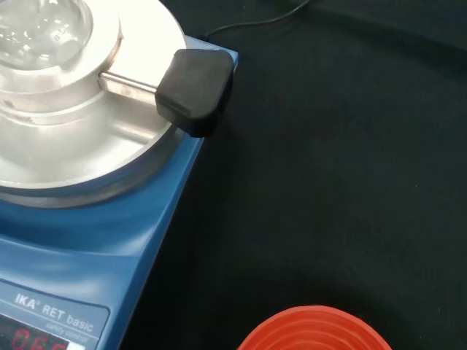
The straight-line distance between the stand @ [314, 332] and the black clamp knob @ [195, 90] is 14.2 cm.
The true width of the black clamp knob is 3.1 cm.
The distance between the camera and the stand comes out to 24.0 cm.
